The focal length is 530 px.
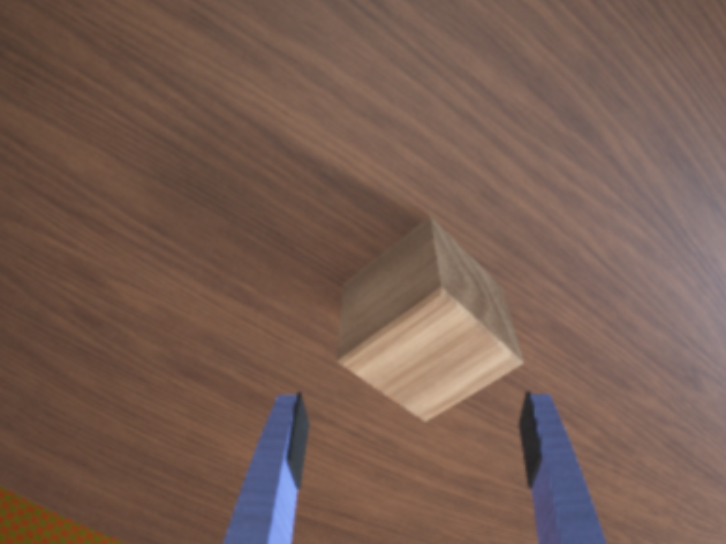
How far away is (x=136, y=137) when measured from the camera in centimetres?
19.2

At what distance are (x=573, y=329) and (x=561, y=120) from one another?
108 millimetres

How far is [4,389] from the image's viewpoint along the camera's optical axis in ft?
0.93

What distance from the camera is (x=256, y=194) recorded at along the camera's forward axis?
206 mm

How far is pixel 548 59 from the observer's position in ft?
0.56

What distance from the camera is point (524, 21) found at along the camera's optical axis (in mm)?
163

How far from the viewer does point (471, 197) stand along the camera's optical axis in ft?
0.67

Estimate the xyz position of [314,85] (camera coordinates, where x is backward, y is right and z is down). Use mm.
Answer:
(-180, -18, -66)

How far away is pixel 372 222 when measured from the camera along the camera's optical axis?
0.21 metres

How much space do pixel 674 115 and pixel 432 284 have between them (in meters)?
0.12

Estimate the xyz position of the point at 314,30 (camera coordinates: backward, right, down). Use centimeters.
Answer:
(-16.8, -1.8, -8.2)

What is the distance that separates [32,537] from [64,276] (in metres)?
0.41

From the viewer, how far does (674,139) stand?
7.22 inches
